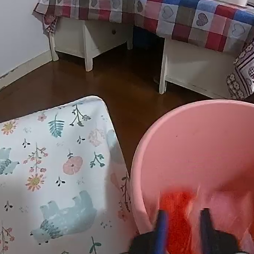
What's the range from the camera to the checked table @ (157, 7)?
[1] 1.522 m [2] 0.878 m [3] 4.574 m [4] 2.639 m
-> 2
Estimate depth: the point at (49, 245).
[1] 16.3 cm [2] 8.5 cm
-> 1
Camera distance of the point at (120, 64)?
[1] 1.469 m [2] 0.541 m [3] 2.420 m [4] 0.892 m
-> 1
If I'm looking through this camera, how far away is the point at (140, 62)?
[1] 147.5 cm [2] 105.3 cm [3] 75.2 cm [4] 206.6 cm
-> 1
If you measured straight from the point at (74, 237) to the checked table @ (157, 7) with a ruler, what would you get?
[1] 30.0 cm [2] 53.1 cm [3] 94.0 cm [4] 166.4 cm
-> 3
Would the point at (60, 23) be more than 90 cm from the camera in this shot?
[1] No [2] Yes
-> 2
